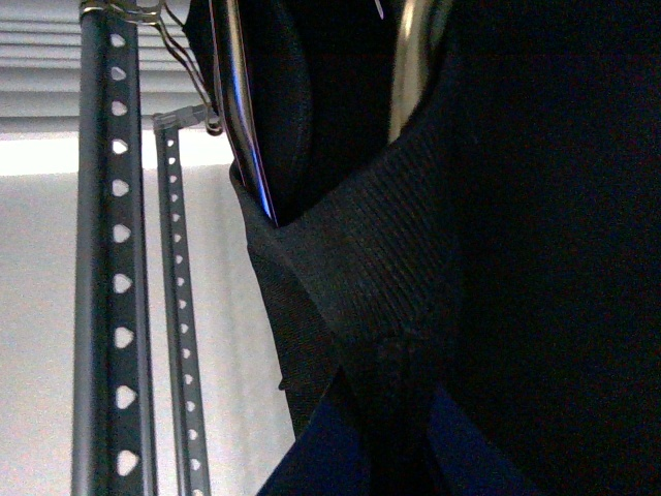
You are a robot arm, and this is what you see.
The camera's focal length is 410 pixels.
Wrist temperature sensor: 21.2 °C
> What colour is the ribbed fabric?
The ribbed fabric is black.
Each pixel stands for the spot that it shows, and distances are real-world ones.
> Point (x=367, y=446) to point (x=325, y=145), how far?
around 9.2 cm
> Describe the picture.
A dim close-up shows black ribbed fabric and shiny metal pieces beside slotted metal uprights against a pale grey background.
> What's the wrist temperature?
The wrist temperature is 21.2 °C.
> Give the depth of point (x=389, y=186) relative to the camera.
around 6.1 cm
> Using depth, how far is the black clothes at pixel (x=394, y=310) from point (x=389, y=186)?
around 1.9 cm
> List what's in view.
Dark fabric, slotted metal uprights, shiny metal pieces, pale wall
